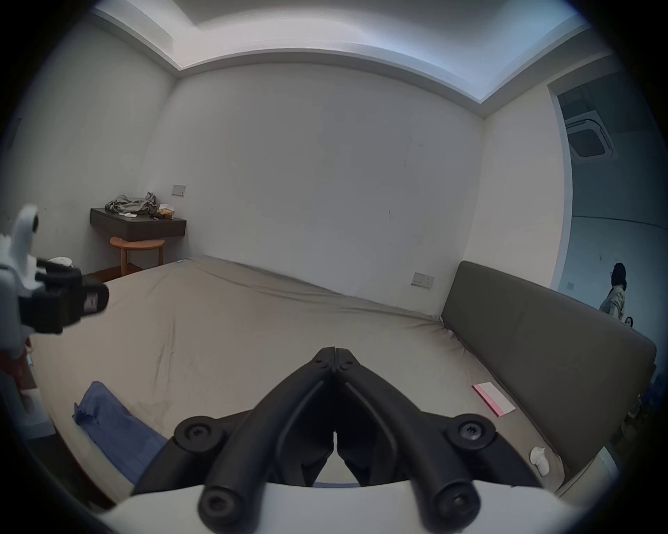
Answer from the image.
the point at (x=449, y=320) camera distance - 127.5 centimeters.
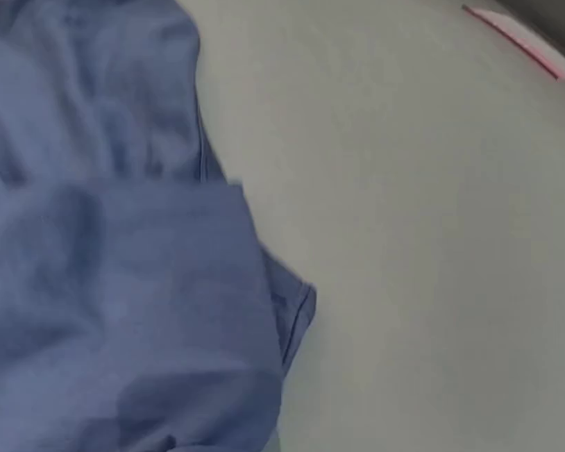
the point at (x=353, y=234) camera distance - 19.9 centimeters.
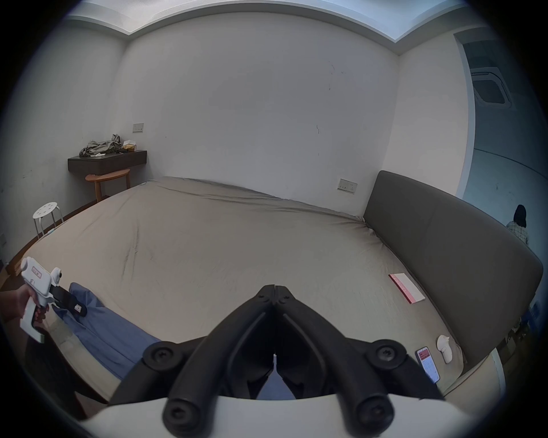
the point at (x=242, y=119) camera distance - 115.3 centimeters.
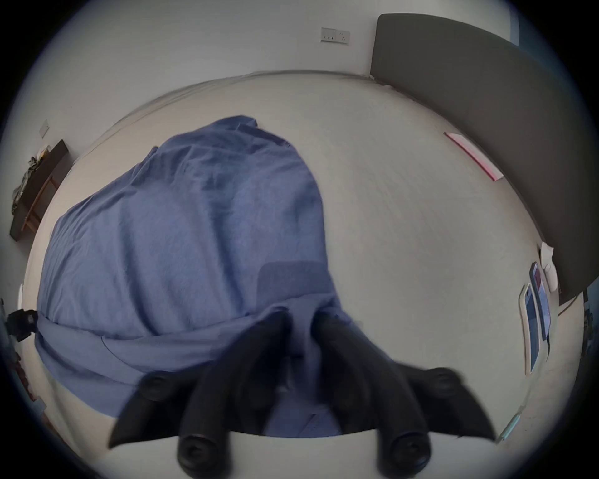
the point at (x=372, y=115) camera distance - 32.2 centimeters.
